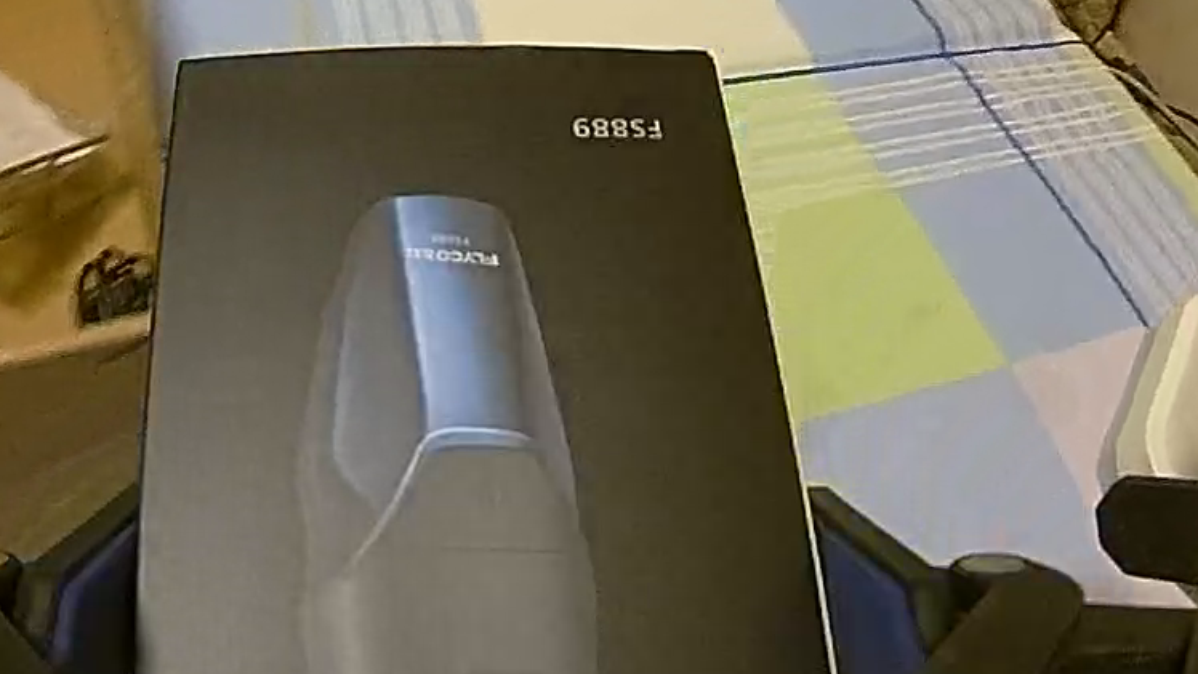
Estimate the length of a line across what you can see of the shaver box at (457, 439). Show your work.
Actual size ≈ 7.5 cm
Edge pixels: (146, 434), (793, 446)
Size in pixels = sqrt((793 - 146)^2 + (446 - 434)^2) = 647 px
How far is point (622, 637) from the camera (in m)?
0.12
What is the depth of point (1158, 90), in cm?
104.7
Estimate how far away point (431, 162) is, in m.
0.15
